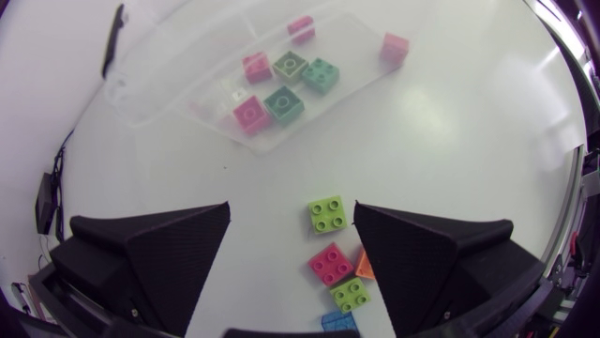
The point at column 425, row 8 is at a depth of 255 millimeters.
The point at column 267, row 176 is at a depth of 229 millimeters.
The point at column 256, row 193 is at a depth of 226 millimeters.
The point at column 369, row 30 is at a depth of 257 millimeters.
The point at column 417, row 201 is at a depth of 191 millimeters.
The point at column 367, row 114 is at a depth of 226 millimeters.
